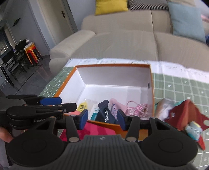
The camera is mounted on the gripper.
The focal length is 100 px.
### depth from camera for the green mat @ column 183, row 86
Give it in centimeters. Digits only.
31.6

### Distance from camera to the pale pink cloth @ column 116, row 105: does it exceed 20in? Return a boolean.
false

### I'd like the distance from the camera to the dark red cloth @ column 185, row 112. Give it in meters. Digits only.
0.198

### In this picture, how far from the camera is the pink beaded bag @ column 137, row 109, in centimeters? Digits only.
27.6

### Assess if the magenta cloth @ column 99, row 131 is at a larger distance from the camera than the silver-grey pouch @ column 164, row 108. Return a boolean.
false

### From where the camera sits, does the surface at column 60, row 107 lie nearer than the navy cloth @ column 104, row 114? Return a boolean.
true

